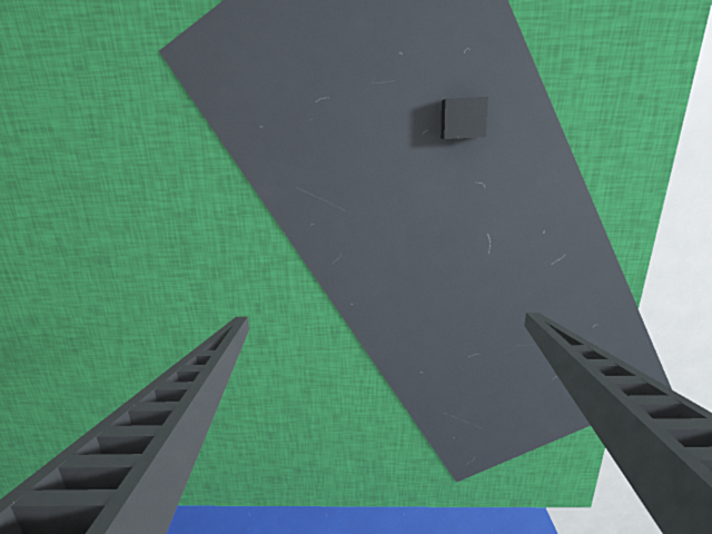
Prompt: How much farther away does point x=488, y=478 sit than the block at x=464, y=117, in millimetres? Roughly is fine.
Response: approximately 131 millimetres

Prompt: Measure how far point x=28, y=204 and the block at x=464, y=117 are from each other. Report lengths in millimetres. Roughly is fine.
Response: approximately 350 millimetres

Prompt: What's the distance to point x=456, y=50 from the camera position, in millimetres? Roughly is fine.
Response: approximately 276 millimetres

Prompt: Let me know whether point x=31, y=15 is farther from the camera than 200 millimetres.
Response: yes

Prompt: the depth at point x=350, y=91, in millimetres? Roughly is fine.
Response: approximately 286 millimetres

